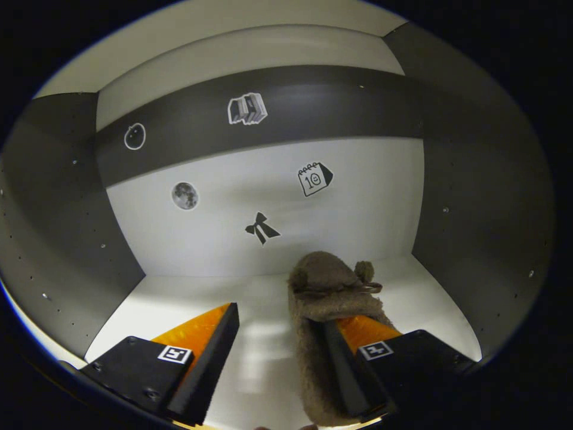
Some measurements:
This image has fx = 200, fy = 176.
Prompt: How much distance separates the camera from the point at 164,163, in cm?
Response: Approximately 21.1 cm

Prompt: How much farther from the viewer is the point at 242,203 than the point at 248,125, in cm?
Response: Approximately 4.0 cm

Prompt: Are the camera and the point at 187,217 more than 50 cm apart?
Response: Nope

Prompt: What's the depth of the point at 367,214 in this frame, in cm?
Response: Approximately 24.8 cm

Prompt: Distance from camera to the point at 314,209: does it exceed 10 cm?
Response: Yep

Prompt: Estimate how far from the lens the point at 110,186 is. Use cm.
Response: Approximately 21.5 cm

